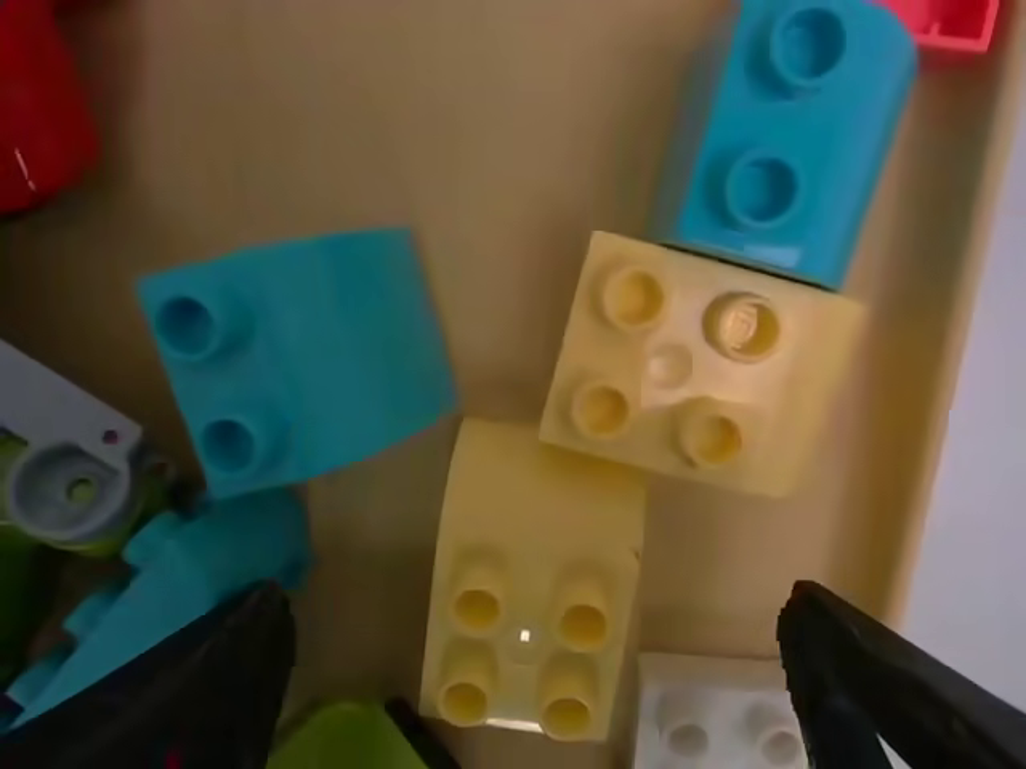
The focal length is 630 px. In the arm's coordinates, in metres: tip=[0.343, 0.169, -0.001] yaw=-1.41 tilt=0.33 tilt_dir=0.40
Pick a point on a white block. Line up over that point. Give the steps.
White block: at (714, 712)
Going straight down, the gripper lands at: (532, 600)
Error right in the image ≈ 0.032 m
Error up in the image ≈ -0.026 m
Image right, in the arm's axes = (cos(yaw), sin(yaw)) = (cos(-1.41), sin(-1.41)) = (0.160, -0.987)
Image up, in the arm's axes = (-sin(yaw), cos(yaw)) = (0.987, 0.160)
Move = error right · image right + error up · image up = 0.032 · (0.160, -0.987) + (-0.026) · (0.987, 0.160) = (-0.021, -0.036) m
Target = tip + move = (0.343, 0.169) + (-0.021, -0.036) = (0.322, 0.133) m
Length of the move = √((-0.021)² + (-0.036)²) = 0.042 m
Lined up before moving (within 0.02 m)? 0.042 ≥ 0.02, so no
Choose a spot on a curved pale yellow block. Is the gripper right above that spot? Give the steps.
Curved pale yellow block: at (537, 579)
Going straight down, the gripper lands at: (532, 600)
Error right in the image ≈ 0.001 m
Error up in the image ≈ 0.003 m
Image right, in the arm's axes = (cos(yaw), sin(yaw)) = (cos(-1.41), sin(-1.41)) = (0.160, -0.987)
Image up, in the arm's axes = (-sin(yaw), cos(yaw)) = (0.987, 0.160)
Move = error right · image right + error up · image up = 0.001 · (0.160, -0.987) + 0.003 · (0.987, 0.160) = (0.003, -0.001) m
Target = tip + move = (0.343, 0.169) + (0.003, -0.001) = (0.346, 0.168) m
Length of the move = √(0.003² + (-0.001)²) = 0.003 m
Lined up (within 0.02 m)? 0.003 < 0.02, so yes
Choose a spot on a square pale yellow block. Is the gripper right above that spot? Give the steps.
Square pale yellow block: at (682, 361)
Going straight down, the gripper lands at: (532, 600)
Error right in the image ≈ 0.022 m
Error up in the image ≈ 0.038 m
Image right, in the arm's axes = (cos(yaw), sin(yaw)) = (cos(-1.41), sin(-1.41)) = (0.160, -0.987)
Image up, in the arm's axes = (-sin(yaw), cos(yaw)) = (0.987, 0.160)
Move = error right · image right + error up · image up = 0.022 · (0.160, -0.987) + 0.038 · (0.987, 0.160) = (0.041, -0.016) m
Target = tip + move = (0.343, 0.169) + (0.041, -0.016) = (0.384, 0.153) m
Length of the move = √(0.041² + (-0.016)²) = 0.044 m
Lined up (within 0.02 m)? 0.044 ≥ 0.02, so no
